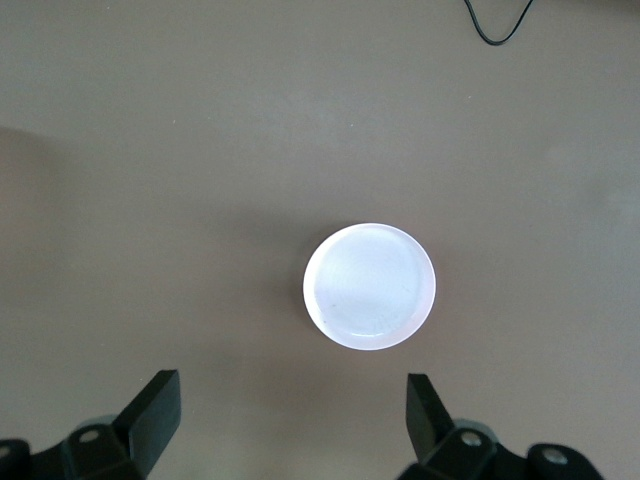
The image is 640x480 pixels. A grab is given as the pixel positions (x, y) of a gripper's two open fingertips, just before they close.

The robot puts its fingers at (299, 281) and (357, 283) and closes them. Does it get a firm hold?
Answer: Yes

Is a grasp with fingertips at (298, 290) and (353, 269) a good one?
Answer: Yes

